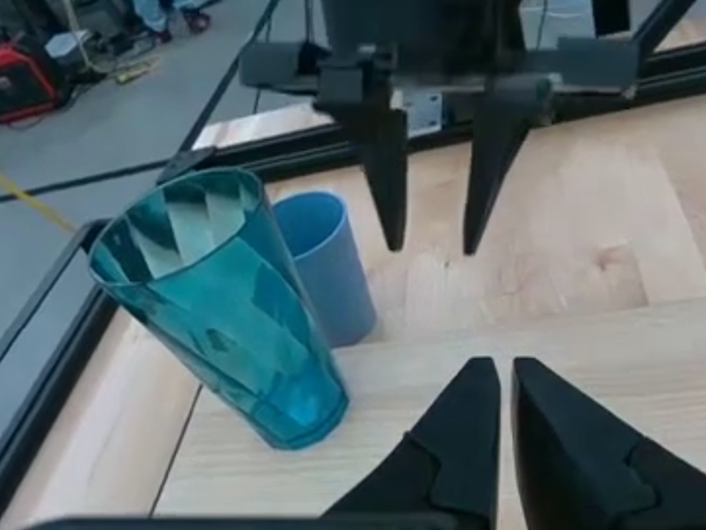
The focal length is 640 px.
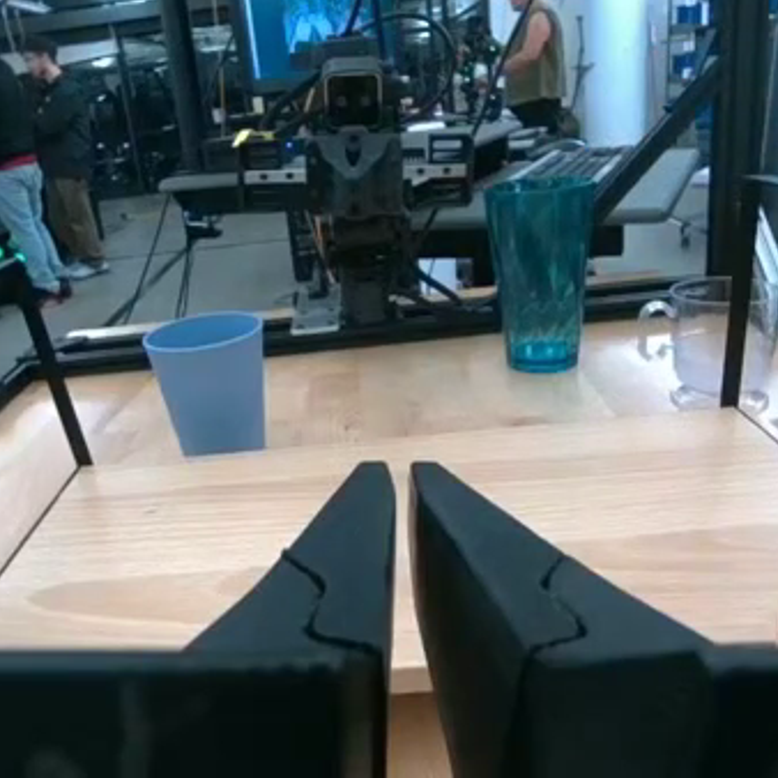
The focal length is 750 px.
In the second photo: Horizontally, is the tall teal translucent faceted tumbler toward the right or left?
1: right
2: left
1: right
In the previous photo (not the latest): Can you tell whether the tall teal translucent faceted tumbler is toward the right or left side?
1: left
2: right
1: left
